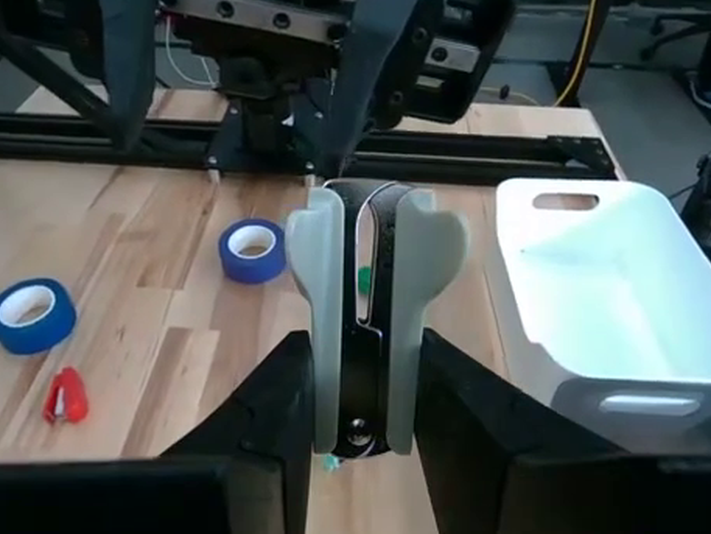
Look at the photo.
how much farther the empty white bin at (619, 295) is than the spot at (343, 315) (m): 0.36
distant one of the spot at (623, 290), the spot at (663, 385): spot at (623, 290)
farther of the spot at (293, 111) and the spot at (139, 36): spot at (293, 111)
estimated depth of the spot at (355, 131) (m): 0.14
the spot at (640, 50) distance to camera (m): 3.12
distance the empty white bin at (619, 295) to the spot at (640, 50) (m): 3.32
